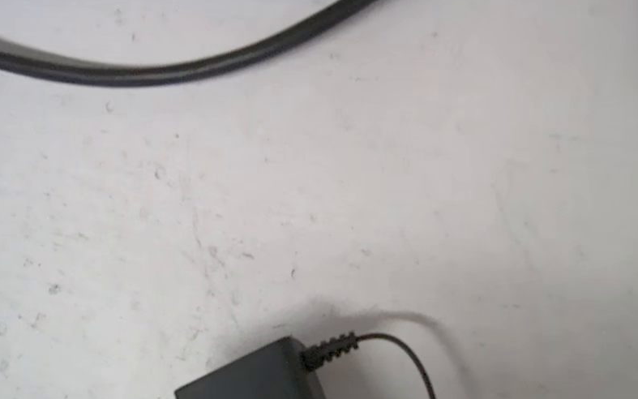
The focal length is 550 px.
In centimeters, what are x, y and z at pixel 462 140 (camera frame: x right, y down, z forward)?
(4.5, -1.6, 17.6)

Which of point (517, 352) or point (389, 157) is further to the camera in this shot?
point (389, 157)

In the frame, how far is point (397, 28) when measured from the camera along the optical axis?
19.3 cm

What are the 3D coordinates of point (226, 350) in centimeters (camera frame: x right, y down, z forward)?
(-2.8, 4.4, 16.5)

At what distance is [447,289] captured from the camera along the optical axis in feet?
0.527

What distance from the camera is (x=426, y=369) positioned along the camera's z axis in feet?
0.504

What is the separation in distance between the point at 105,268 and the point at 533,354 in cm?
13.7

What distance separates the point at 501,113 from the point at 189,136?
0.103m

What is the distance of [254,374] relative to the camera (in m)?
0.136

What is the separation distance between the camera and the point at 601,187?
0.536 feet

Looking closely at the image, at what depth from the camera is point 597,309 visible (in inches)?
5.98

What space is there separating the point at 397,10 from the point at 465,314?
0.325ft

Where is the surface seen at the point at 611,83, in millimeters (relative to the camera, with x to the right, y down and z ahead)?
(91, -32, 174)

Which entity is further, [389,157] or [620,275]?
[389,157]

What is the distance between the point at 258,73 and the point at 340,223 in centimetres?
5.9

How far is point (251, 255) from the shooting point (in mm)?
174

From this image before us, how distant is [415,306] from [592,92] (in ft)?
0.273

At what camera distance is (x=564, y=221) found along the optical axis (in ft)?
0.531

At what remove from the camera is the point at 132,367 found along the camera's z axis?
0.168m

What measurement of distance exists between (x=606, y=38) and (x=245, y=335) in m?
0.143
